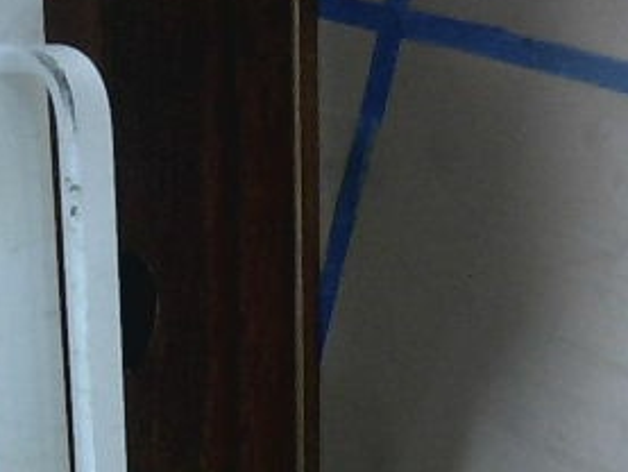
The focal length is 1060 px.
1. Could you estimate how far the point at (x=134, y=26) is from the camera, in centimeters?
It's 31.5 centimeters away.
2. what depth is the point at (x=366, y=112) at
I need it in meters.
0.392 meters.
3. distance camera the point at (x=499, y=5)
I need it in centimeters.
That's 36.2 centimeters.
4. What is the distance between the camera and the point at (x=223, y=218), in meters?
0.358 meters or so.
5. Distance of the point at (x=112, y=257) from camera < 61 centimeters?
Yes.
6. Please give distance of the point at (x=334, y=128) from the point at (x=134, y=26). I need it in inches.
It's about 4.2 inches.
